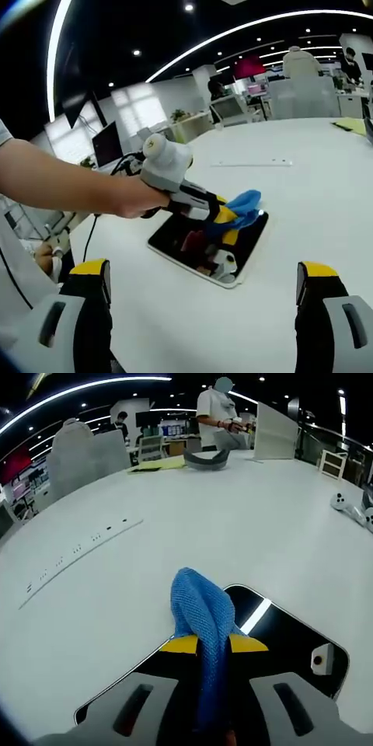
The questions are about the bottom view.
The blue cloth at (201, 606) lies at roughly 12 centimetres from the camera.
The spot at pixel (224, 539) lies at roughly 22 centimetres from the camera.
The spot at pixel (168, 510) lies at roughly 30 centimetres from the camera.
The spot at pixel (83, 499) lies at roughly 46 centimetres from the camera.
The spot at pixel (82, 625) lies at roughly 14 centimetres from the camera.
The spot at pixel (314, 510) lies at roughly 29 centimetres from the camera.
